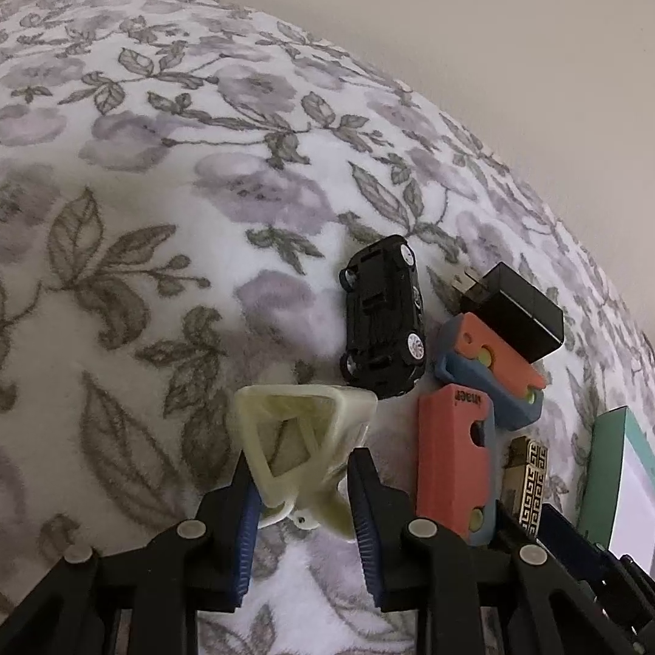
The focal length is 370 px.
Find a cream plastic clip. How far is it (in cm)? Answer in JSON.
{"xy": [304, 430], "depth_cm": 12.4}
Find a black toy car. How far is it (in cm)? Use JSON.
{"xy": [381, 359], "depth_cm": 14.6}
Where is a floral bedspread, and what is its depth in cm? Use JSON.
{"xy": [91, 214], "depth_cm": 13.7}
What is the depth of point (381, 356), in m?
0.146
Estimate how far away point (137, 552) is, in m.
0.073
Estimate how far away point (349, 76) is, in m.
0.273
